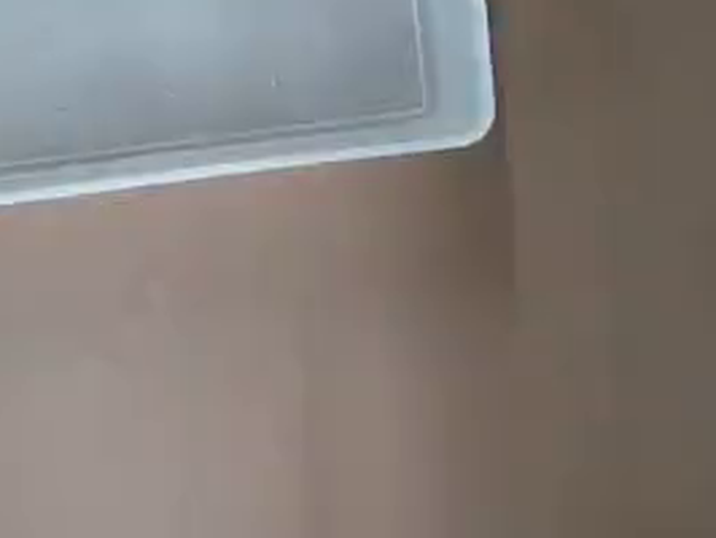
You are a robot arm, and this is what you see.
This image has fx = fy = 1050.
Prompt: Let me know the depth of the spot at pixel column 703, row 25. Don't use digits.
Response: five hundred forty-nine millimetres

Prompt: What is the depth value of the spot at pixel column 539, row 326? Don't use digits.
Response: five hundred sixty-three millimetres

Prompt: Roughly how far is the spot at pixel column 703, row 25 from the spot at pixel column 437, row 71 in the actual scene? Don't use digits.
Response: one hundred forty millimetres

